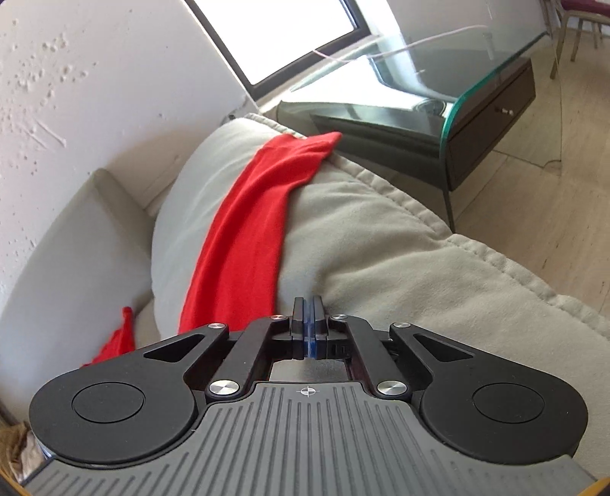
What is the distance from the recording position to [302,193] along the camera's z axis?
224 mm

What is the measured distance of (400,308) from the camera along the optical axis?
0.443 feet

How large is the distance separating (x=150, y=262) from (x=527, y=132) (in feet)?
3.822

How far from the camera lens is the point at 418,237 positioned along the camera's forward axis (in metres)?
0.174

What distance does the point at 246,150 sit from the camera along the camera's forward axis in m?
0.326

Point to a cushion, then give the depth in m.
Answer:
(362, 228), 0.183 m

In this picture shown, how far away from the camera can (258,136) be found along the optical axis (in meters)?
0.359

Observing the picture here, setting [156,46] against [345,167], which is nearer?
[345,167]

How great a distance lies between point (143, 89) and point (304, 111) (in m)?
0.353

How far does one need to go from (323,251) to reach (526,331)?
0.426ft

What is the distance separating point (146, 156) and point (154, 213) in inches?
5.05

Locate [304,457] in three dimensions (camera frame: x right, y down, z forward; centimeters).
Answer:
(-0.1, 3.7, 3.8)

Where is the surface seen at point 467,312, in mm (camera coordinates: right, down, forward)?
(78, 36, 124)

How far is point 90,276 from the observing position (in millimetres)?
407

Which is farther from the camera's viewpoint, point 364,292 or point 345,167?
point 345,167

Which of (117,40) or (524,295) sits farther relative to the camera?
(117,40)

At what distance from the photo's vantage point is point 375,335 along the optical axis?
84 millimetres

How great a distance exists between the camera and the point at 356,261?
166 millimetres
